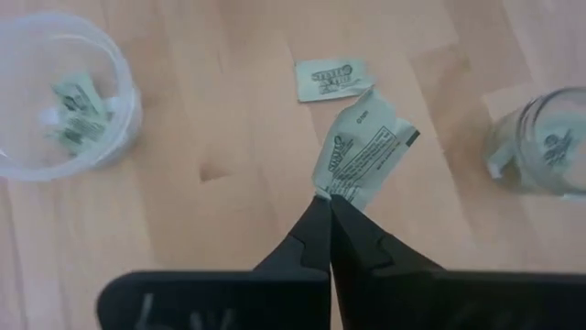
Input: what depth is the sachet at column 363, row 148 at
In cm, please.
Output: 10.9 centimetres
Input: Camera-to-table at column 230, row 137 range? In cm, please.
Output: 23.1 centimetres
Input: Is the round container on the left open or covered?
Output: The container on the left is open.
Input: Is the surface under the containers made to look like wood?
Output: Yes, it is.
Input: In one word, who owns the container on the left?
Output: Unknown
Input: Report the depth value at the spot at pixel column 70, row 245. In cm, please.
Output: 21.5 centimetres
